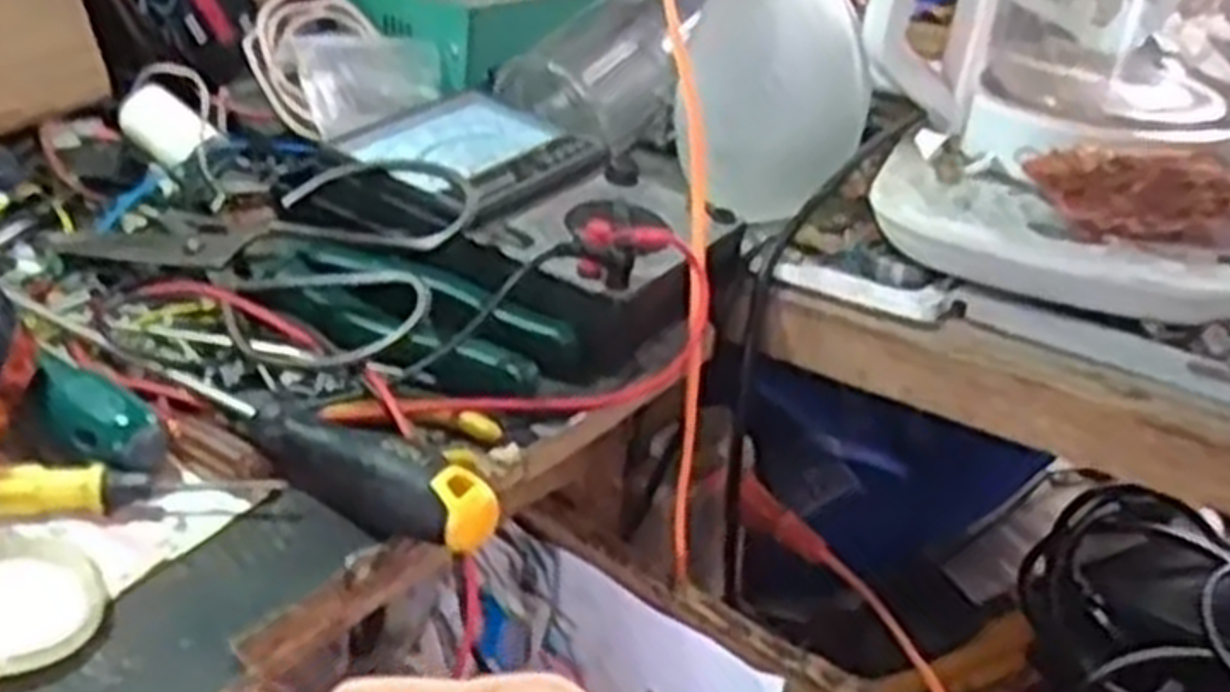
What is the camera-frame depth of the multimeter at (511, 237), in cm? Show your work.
Edge pixels: (381, 123), (676, 318)
Real span across the view ≈ 15.9 cm
Apparent span = √((676 - 381)² + (318 - 123)²) = 354 px
Focal length ≈ 1350 px
Distance = focal length · real span / apparent span = 1350 · 15.9 / 354 = 60.6 cm
